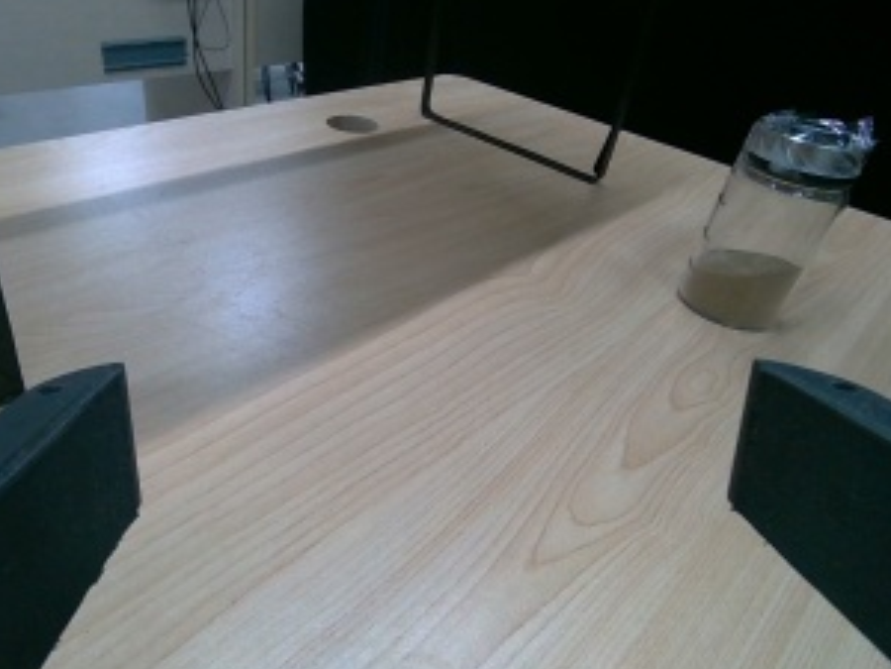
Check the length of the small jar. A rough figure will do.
5 inches
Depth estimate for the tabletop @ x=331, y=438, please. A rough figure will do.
13 inches
